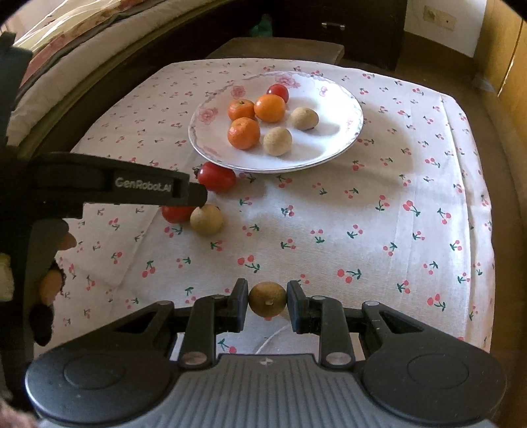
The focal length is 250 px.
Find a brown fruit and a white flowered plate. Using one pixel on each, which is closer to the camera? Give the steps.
Brown fruit: at (267, 299), depth ≈ 13.0 cm
White flowered plate: at (342, 98), depth ≈ 24.2 cm
Comparison: 13.0 < 24.2
Answer: brown fruit
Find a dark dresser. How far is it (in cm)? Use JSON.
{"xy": [335, 23], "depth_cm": 67.6}
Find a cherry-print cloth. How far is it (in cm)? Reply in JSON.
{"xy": [378, 214], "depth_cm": 20.0}
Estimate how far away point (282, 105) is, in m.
0.244
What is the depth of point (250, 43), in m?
0.435
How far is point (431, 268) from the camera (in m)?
0.170
